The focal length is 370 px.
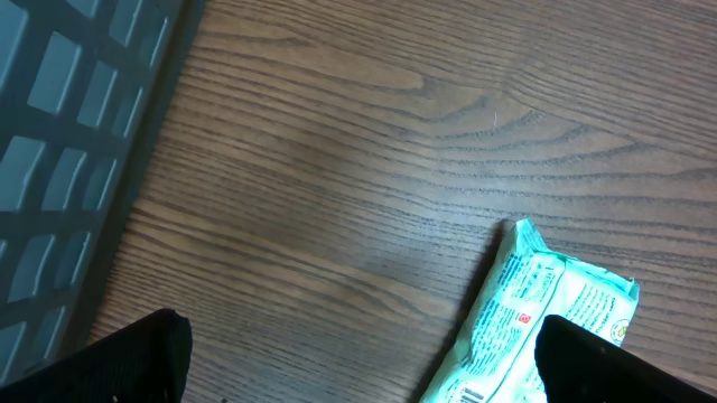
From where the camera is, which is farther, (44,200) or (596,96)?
(596,96)

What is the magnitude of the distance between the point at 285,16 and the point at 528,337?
22.9 centimetres

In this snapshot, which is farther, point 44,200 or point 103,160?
point 103,160

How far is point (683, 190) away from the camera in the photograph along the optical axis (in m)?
0.21

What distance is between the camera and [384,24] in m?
0.22

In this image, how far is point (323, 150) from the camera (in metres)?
0.22

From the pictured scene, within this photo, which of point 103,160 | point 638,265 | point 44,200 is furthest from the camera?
point 638,265

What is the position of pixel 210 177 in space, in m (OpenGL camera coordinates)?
(-0.090, 0.015, -0.217)

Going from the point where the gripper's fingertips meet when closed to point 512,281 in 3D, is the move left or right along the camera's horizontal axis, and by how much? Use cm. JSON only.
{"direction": "right", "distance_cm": 7.9}

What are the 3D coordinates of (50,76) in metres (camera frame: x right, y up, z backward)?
(-0.105, 0.043, -0.122)

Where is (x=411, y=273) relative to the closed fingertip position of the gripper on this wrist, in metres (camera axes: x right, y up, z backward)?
(0.031, -0.008, -0.117)

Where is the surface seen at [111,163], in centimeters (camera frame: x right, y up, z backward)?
(-11.7, 1.8, -17.0)

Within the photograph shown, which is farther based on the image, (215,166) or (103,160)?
(215,166)

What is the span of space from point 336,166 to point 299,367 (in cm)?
11.9

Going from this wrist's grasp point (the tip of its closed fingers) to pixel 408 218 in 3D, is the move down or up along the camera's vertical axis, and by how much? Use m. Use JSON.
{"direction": "up", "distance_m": 0.024}

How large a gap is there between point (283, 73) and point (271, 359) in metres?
0.17

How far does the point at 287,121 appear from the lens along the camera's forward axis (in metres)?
0.22

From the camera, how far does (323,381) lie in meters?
0.21

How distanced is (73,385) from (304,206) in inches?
6.22

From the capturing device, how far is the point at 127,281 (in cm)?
21.4

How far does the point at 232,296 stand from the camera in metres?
0.21

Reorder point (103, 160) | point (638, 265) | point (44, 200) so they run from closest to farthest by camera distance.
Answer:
point (44, 200), point (103, 160), point (638, 265)

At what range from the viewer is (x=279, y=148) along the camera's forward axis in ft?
0.71

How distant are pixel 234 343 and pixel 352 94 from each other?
0.16 metres

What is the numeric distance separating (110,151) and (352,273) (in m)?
0.14

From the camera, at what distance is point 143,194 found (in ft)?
0.71

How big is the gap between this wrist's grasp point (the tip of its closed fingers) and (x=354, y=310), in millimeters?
120
